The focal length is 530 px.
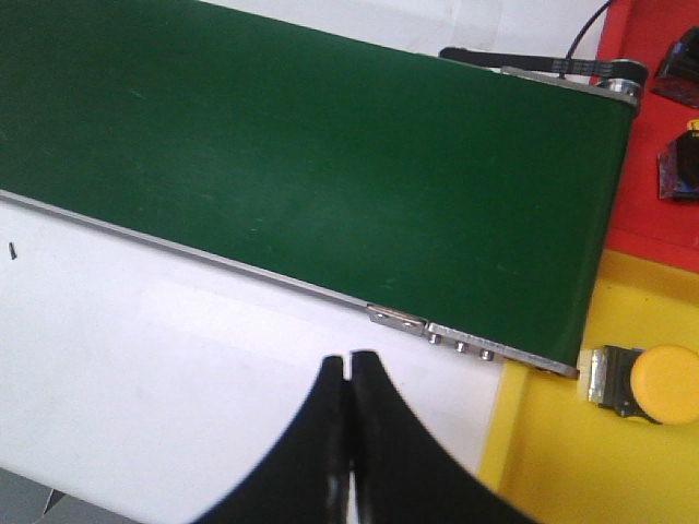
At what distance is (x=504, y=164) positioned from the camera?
295 mm

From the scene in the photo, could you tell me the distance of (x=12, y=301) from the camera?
1.236 feet

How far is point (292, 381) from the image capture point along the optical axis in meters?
0.352

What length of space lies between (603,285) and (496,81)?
0.480 ft

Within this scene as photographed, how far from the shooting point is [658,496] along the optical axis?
0.312m

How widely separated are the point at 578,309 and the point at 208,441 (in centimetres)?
24.0

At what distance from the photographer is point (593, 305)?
34.0 centimetres

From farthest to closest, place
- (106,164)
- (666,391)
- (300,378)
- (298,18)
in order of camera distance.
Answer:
1. (298,18)
2. (300,378)
3. (106,164)
4. (666,391)

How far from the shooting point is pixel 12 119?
0.328 m

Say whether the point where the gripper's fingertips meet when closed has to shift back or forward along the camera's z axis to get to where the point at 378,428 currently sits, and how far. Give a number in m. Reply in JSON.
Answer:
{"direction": "back", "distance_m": 0.034}

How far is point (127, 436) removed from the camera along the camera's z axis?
35.2 cm

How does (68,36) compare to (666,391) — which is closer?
(666,391)

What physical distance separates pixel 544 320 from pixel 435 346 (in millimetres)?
89

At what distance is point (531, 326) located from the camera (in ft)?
0.905

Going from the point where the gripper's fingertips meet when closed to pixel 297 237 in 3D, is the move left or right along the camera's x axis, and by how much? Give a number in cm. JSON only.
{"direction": "left", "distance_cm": 3.2}

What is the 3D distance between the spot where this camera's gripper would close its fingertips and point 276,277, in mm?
183

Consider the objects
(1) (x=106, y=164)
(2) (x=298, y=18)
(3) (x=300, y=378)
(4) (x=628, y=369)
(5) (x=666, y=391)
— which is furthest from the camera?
(2) (x=298, y=18)

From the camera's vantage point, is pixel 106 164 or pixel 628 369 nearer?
pixel 628 369

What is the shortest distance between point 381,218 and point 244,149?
9.1cm

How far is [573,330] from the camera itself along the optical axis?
0.900 ft

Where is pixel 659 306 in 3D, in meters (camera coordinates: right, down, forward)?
(0.191, 0.035, 0.336)

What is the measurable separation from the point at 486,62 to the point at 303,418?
0.284m

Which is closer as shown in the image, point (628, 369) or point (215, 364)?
point (628, 369)

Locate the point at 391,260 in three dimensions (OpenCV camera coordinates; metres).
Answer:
(0.021, 0.005, 0.290)

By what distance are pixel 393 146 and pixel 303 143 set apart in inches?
2.06

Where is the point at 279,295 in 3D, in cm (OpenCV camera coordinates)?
(-5.1, 3.1, 36.6)

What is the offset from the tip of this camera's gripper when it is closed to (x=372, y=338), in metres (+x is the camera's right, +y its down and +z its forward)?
(0.012, 0.027, 0.236)
